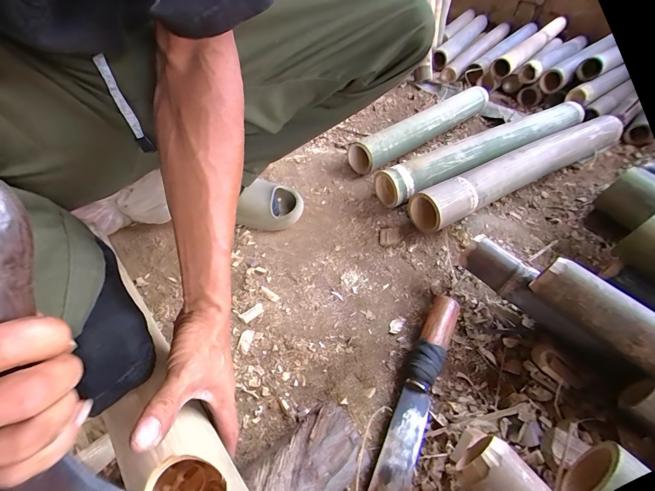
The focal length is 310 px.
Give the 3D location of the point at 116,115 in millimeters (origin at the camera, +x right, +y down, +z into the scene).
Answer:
(-200, -123, 293)

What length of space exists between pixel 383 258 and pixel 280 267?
0.577 ft

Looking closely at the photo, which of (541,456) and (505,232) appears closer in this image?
(541,456)

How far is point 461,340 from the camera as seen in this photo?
444mm

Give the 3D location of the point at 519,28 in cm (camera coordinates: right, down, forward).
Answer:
(67.0, -75.8, 108.1)

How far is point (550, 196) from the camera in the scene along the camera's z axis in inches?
26.81

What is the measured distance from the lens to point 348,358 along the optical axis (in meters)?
0.414

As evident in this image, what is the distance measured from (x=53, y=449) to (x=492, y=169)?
66.0 centimetres

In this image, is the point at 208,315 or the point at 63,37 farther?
the point at 208,315

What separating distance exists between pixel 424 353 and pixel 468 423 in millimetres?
86

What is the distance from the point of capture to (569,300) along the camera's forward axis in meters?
0.356

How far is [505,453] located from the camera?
275 mm

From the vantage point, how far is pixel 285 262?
51.6cm

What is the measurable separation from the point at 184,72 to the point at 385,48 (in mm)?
224

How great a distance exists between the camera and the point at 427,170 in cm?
59.0

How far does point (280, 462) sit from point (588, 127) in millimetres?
926

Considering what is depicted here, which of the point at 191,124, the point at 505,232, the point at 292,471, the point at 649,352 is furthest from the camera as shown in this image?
the point at 505,232

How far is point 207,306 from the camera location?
0.914 feet

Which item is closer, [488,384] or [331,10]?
[331,10]

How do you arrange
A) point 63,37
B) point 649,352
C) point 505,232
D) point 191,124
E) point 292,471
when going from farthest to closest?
1. point 505,232
2. point 649,352
3. point 292,471
4. point 191,124
5. point 63,37

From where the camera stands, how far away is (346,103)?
1.359 ft

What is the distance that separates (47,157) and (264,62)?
0.223 meters

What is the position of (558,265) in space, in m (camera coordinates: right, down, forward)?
(0.272, 0.024, 0.366)
